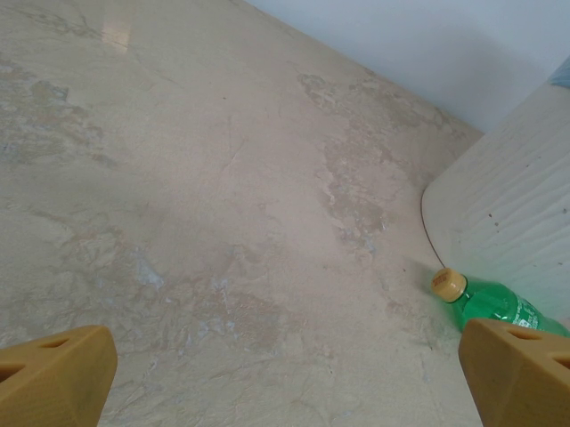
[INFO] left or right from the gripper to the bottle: right
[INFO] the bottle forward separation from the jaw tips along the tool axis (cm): 19.7
